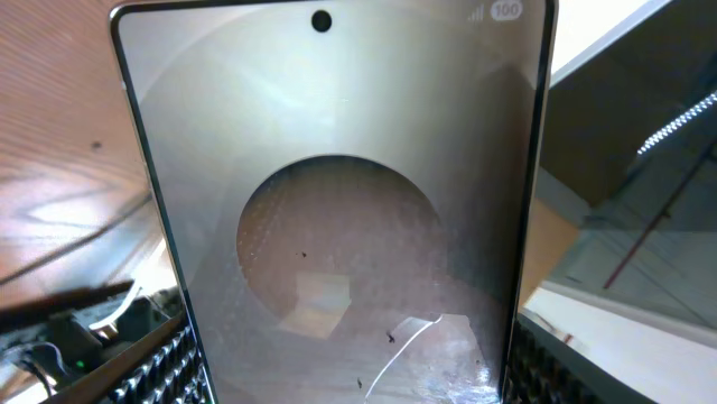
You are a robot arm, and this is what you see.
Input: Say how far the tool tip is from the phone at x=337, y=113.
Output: 5.6 cm
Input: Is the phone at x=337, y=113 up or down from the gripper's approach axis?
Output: up
